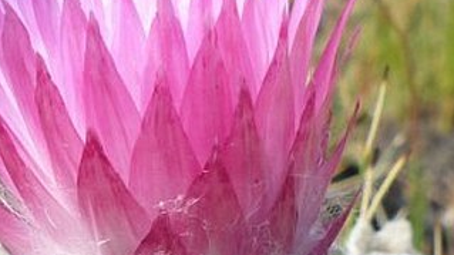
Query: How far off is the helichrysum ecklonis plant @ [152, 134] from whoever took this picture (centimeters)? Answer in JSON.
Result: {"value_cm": 18.2}
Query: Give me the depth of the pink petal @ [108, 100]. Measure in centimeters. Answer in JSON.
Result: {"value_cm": 18.2}
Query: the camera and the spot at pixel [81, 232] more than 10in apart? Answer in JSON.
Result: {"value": false}
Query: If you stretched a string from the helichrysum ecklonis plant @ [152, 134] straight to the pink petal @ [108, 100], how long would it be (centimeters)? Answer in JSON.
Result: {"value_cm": 0.6}
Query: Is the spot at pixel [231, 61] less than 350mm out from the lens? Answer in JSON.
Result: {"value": true}
